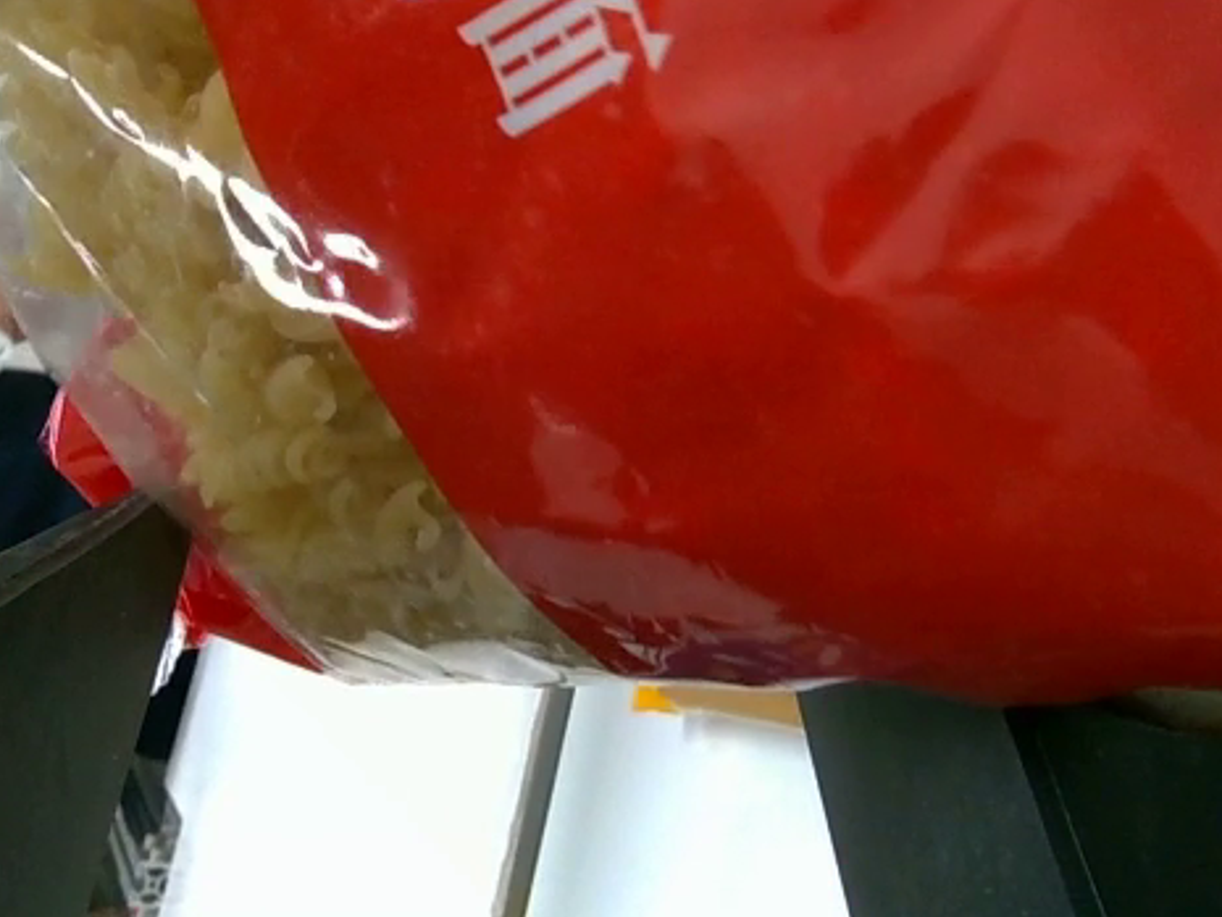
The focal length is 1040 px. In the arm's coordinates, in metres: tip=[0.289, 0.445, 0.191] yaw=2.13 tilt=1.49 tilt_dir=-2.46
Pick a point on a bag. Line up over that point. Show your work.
Bag: at (721, 222)
Spot straight below the gripper: (1143, 681)
Gap right in the picture ≈ 0.082 m, after correcting for the viewing angle (in raw pixels, the point is left of the landing spot)
Gap up in the picture ≈ -0.018 m, after correcting for the viewing angle (in raw pixels, the point is above the landing spot)
Picture right, in the arm's axes = (cos(yaw), sin(yaw)) = (cos(2.13), sin(2.13)) = (-0.531, 0.848)
Picture up, in the arm's axes = (-sin(yaw), cos(yaw)) = (-0.848, -0.531)
Move = gap right × picture right + gap up × picture up = 0.082 × (-0.531, 0.848) + (-0.018) × (-0.848, -0.531) = (-0.028, 0.079) m
New position = tip + move = (0.289, 0.445) + (-0.028, 0.079) = (0.261, 0.524) m
Length of the move = √((-0.028)² + 0.079²) = 0.084 m
Lined up before moving (within 0.02 m)? 0.084 ≥ 0.02, so no
